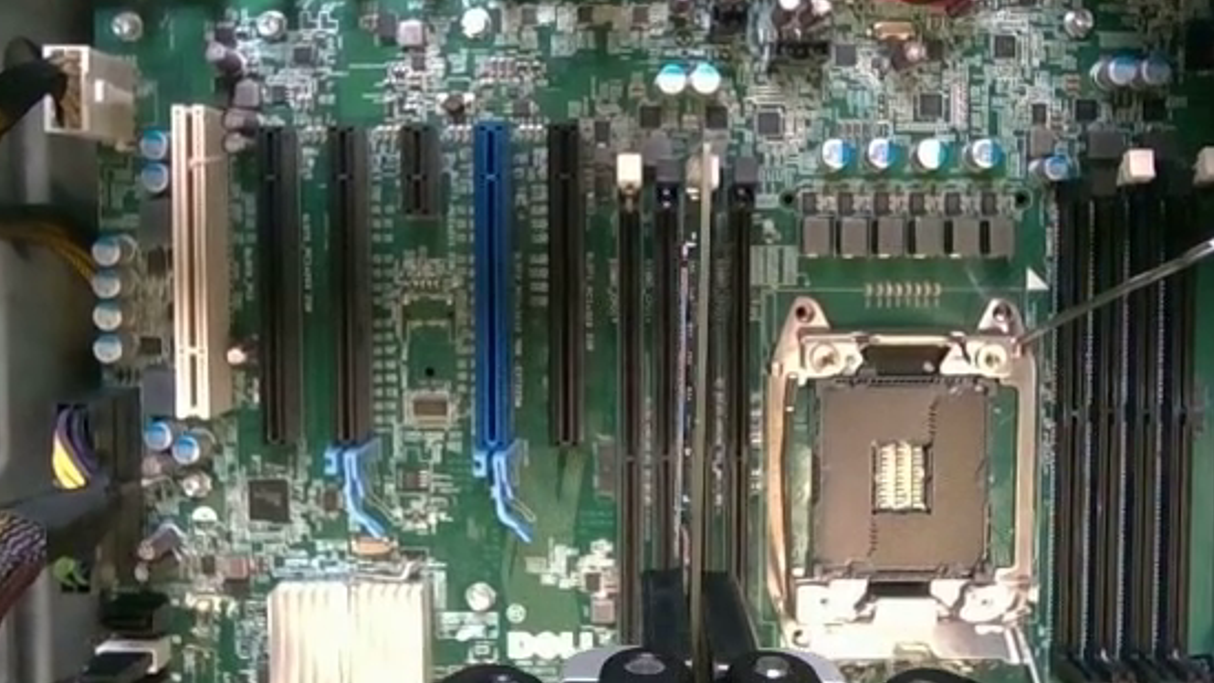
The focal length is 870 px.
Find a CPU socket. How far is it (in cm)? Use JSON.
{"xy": [898, 434], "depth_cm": 24.9}
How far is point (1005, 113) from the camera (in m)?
0.25
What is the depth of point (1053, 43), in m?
0.25
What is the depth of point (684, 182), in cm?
24.5
